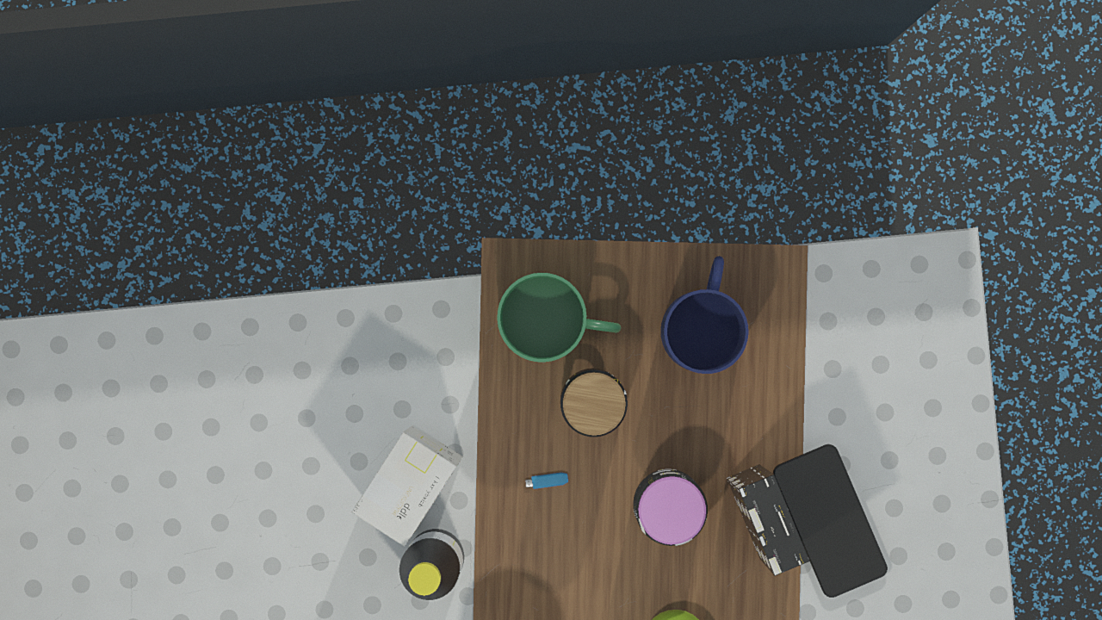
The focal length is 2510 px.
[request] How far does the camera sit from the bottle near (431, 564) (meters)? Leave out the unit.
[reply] 2.42
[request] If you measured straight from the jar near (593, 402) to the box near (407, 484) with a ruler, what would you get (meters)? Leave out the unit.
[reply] 0.21
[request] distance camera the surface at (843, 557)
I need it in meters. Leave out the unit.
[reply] 2.63
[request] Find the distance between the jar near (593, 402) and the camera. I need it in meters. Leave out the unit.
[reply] 2.52
